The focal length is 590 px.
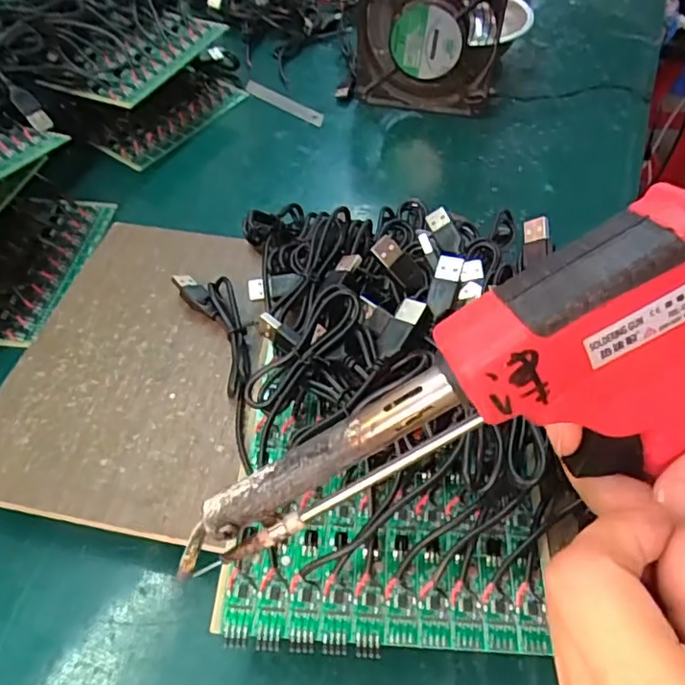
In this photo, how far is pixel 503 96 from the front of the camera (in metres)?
0.537

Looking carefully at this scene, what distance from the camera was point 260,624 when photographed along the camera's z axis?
9.55 inches

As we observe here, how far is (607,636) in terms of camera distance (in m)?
0.133

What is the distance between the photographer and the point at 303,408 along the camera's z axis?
1.003ft

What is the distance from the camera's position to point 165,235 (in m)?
0.392

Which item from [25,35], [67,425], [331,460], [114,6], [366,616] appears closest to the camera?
[331,460]

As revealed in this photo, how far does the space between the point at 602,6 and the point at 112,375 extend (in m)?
0.695

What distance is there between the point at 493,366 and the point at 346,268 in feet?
0.555

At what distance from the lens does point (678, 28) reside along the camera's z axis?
0.793 meters

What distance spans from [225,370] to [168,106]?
325 millimetres

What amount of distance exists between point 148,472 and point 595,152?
448 millimetres

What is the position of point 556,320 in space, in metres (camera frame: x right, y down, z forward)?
(0.055, -0.006, 0.151)

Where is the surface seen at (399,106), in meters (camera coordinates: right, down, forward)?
(0.053, -0.219, 0.548)

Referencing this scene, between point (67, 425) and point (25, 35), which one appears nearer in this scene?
point (67, 425)

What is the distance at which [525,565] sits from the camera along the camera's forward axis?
0.255 metres

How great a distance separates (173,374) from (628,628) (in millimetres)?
250

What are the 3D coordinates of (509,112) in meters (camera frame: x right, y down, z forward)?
(0.152, -0.209, 0.535)

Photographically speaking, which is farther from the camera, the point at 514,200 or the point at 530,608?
the point at 514,200

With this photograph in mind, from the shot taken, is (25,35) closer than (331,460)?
No

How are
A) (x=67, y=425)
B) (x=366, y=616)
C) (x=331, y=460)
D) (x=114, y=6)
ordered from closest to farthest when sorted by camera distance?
(x=331, y=460), (x=366, y=616), (x=67, y=425), (x=114, y=6)

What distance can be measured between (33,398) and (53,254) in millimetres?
150

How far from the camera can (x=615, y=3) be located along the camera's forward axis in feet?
2.264

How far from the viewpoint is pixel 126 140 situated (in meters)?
0.499
